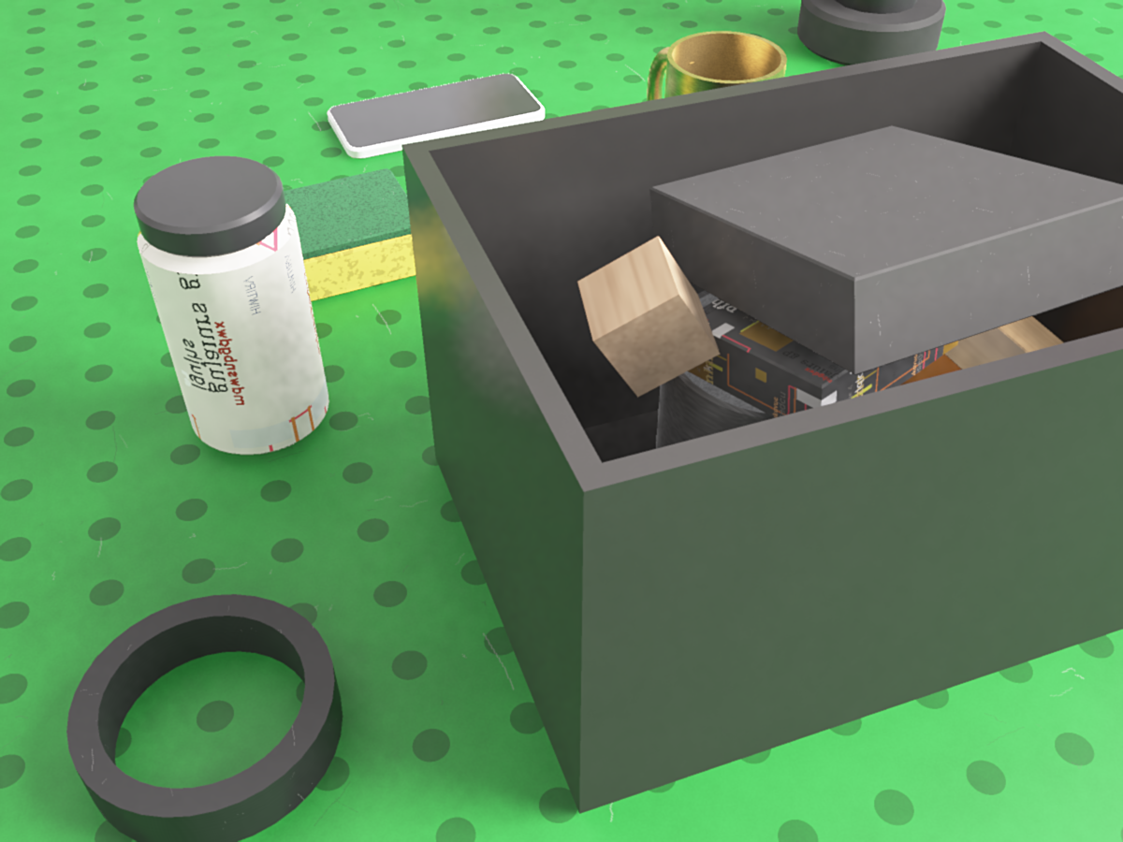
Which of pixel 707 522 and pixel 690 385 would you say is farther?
pixel 690 385

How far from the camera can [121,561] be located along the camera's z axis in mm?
510

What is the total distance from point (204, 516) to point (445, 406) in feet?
0.435

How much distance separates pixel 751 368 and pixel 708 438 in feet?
0.348

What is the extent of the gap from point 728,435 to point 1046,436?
0.117m

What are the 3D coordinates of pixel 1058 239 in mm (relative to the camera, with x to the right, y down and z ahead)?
(164, -60, 376)

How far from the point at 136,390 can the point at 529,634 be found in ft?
0.934

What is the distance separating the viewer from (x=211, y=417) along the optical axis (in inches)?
21.23

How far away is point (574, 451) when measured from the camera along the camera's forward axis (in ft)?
1.037

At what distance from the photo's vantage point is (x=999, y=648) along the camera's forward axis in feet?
1.481

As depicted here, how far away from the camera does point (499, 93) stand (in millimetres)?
826

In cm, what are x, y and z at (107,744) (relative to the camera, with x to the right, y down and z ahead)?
(-17.1, 12.1, 42.8)

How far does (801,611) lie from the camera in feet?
1.253

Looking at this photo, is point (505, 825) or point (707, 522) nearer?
point (707, 522)

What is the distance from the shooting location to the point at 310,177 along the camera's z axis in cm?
75.5

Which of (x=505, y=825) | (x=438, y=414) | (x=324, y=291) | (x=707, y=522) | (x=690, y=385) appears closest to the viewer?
(x=707, y=522)

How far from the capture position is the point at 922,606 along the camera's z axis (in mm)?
408
